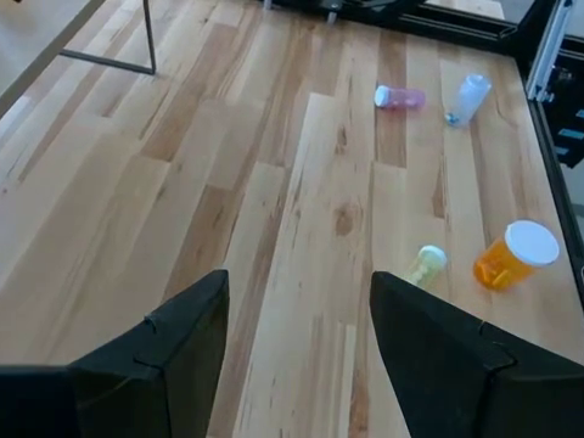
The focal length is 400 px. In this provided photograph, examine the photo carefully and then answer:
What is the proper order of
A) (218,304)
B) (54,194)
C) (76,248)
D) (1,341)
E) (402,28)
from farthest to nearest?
(402,28)
(54,194)
(76,248)
(1,341)
(218,304)

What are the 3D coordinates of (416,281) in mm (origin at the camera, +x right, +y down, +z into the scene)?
(121, 61, 390)

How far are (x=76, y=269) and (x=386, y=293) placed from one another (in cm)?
32.7

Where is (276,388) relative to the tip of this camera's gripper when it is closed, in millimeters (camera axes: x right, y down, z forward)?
(-17, 116, 203)

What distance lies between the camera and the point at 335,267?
1.263ft

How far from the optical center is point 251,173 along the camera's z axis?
0.435 metres

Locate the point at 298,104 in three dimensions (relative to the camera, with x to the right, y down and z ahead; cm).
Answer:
(0.8, -14.9, 51.2)

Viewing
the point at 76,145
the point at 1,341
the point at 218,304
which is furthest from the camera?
the point at 76,145

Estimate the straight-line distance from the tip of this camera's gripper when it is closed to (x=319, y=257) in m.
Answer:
0.280

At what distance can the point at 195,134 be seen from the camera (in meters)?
0.453

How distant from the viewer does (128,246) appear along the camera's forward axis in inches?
14.20

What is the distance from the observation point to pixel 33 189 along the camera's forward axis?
37.8cm

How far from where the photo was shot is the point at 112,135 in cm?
43.4

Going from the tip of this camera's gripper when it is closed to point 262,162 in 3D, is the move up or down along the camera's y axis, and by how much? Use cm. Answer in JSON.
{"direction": "up", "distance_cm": 8.4}

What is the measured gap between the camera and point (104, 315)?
0.322m

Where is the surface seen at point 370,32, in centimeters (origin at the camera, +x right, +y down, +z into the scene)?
(12.4, -29.7, 63.4)

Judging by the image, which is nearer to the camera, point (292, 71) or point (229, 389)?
point (229, 389)

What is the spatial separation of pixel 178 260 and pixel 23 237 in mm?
143

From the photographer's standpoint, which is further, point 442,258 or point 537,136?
point 537,136

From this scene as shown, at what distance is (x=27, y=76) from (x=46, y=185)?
5.88 inches

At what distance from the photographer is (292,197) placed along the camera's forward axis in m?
0.425

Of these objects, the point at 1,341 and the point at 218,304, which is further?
the point at 1,341

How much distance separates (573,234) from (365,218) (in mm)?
241

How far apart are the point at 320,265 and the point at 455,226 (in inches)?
6.44

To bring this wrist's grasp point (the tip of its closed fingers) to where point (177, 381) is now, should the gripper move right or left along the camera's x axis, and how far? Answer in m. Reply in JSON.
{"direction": "left", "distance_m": 0.022}

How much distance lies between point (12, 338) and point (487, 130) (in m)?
0.581

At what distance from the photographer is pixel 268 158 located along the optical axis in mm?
450
